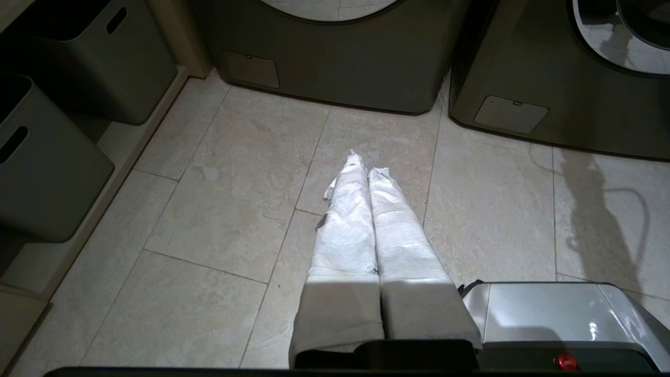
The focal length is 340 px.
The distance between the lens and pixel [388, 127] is 109.6 centimetres.
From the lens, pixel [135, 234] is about 94.2 centimetres away.
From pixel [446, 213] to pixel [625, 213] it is 49.5 centimetres.
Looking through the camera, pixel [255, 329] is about 82.1 centimetres away.
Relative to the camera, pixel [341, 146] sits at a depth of 106.6 centimetres.
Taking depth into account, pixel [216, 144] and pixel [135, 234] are 34.9 centimetres apart.
